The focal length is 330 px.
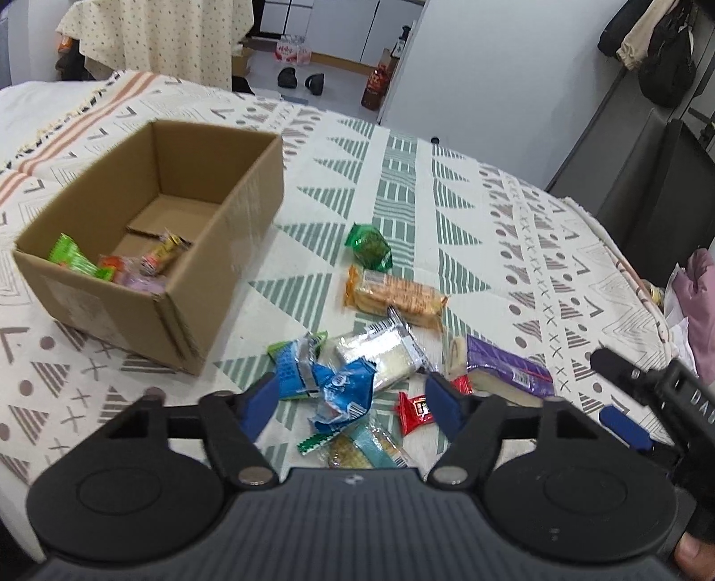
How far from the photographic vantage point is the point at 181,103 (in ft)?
1.58

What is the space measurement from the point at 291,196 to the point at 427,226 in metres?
0.17

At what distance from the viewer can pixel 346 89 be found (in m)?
1.86

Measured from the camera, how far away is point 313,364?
222mm

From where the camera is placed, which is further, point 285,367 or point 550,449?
point 285,367

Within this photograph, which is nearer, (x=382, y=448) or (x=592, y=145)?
(x=382, y=448)

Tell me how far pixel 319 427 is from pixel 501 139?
5.233 ft

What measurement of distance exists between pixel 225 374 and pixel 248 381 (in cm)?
1.9

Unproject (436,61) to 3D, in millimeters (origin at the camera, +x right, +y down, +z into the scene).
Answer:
(356, -1020, 1130)

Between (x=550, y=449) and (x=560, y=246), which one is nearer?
(x=550, y=449)

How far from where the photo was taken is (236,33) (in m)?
0.70

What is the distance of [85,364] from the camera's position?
0.645ft

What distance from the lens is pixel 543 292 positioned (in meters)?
0.39

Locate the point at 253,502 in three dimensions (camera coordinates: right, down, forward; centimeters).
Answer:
(-1.8, 3.7, 5.1)

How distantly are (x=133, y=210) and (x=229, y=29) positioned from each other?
2.400ft

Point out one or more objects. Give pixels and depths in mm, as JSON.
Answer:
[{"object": "patterned bedspread", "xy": [447, 188], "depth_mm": 485}, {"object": "orange cracker pack", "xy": [393, 297], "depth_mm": 289}, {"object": "cardboard box", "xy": [170, 313], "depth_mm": 153}, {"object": "blue wrapper", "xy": [331, 380], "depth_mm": 211}, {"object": "small red packet", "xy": [416, 411], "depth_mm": 238}, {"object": "green packet", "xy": [369, 246], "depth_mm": 319}]

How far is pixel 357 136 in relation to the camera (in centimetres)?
52.6

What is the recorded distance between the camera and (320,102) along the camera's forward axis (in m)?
1.64
